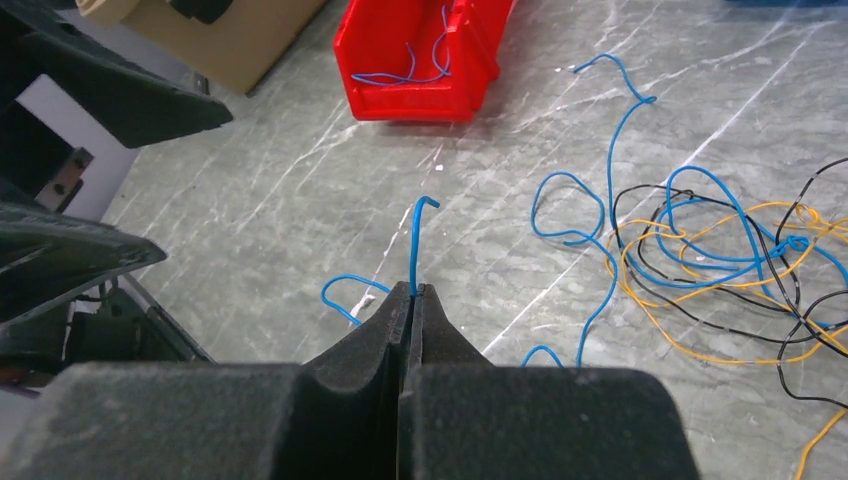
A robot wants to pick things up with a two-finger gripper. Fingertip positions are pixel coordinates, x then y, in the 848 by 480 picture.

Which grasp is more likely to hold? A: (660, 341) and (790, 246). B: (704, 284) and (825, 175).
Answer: B

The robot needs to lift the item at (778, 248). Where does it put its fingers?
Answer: [[711, 286], [802, 170]]

